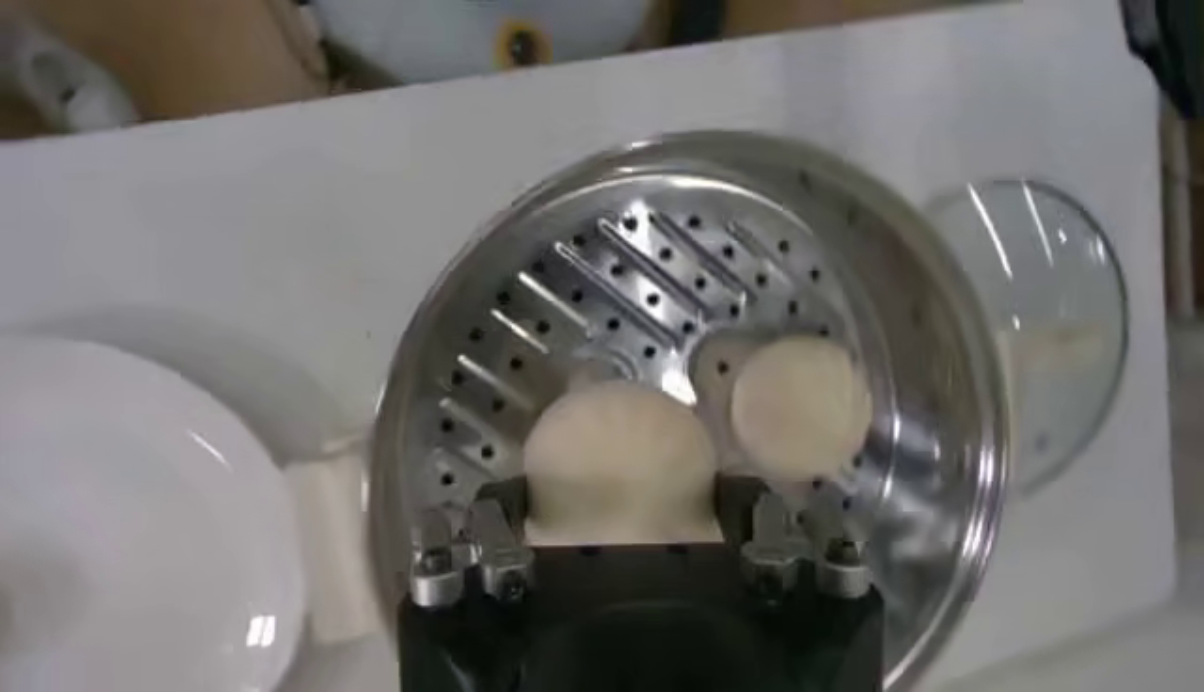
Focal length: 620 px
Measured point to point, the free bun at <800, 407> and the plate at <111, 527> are 17.7 inches apart.
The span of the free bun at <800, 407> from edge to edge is 2.8 inches.
